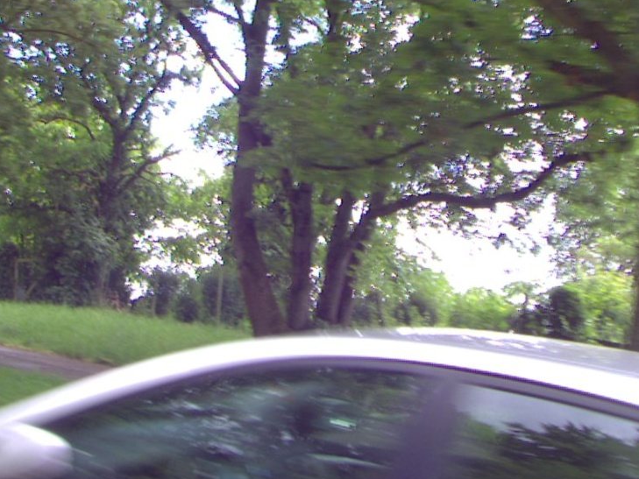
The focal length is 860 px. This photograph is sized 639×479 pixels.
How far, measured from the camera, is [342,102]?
7407 millimetres

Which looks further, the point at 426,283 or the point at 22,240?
the point at 22,240

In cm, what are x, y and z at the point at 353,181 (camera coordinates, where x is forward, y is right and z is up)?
(806, 31, 51)

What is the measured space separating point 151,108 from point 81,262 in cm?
502

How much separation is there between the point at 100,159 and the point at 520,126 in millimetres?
23565

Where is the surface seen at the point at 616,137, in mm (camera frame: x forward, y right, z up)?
(10724, 3582, 1175)

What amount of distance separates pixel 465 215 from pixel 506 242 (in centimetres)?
107

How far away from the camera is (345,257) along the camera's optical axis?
1680 centimetres

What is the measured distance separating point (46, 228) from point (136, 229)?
2970 mm

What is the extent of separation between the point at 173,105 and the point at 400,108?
20.3m

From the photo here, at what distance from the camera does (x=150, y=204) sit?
28.7 m

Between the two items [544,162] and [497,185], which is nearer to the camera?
[544,162]

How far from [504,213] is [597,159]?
161 cm

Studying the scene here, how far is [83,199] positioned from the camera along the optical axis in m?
26.7

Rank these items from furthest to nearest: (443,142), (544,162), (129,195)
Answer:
(129,195) > (544,162) > (443,142)

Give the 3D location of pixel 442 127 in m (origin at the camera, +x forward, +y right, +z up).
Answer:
(7.26, 1.00, 0.88)

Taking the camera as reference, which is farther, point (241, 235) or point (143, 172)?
point (143, 172)

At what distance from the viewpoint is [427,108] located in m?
7.04

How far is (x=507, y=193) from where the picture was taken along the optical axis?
1459cm

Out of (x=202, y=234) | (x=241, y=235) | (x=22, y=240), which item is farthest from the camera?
(x=202, y=234)

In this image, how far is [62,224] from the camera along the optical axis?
25.3 meters

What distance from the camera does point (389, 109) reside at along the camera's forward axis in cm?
713

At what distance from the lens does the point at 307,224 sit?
16732 millimetres
